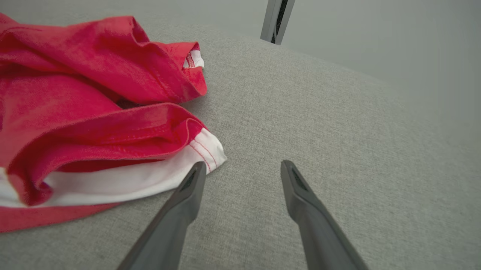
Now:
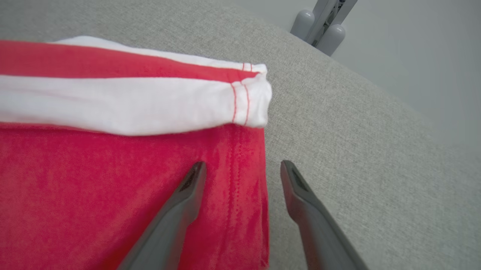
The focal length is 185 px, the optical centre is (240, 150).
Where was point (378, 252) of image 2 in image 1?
[303, 92]
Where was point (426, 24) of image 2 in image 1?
[324, 29]
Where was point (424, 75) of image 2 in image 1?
[336, 63]
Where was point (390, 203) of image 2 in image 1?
[306, 77]
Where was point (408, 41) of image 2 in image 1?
[317, 42]
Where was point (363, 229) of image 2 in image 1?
[292, 84]
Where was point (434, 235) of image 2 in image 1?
[335, 89]
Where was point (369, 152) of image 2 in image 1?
[290, 62]
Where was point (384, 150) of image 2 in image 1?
[299, 62]
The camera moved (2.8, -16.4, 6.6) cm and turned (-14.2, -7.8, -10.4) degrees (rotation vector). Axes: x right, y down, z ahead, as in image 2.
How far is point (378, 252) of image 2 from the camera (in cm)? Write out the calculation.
Same point in image 1: (303, 92)
Lens distortion: small
Corrected for the turn = (303, 92) rotated by (14.2, 7.8, 10.4) degrees = (358, 48)
Parallax in y = 48 - 252 = -204 px
Pixels from centre = 48 - 150 = -102 px
Depth = (focal length × move down - pixels from centre × move ahead) / parallax = (185 × (-16.4) - (-102) × 6.6) / (-204) = (-3034 - (-673.2)) / (-204) = -2360.8 / (-204) = 11.6 cm
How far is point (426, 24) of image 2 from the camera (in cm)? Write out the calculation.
Same point in image 1: (324, 29)
Lens distortion: too large to triangulate
Depth ≈ 29.8 cm
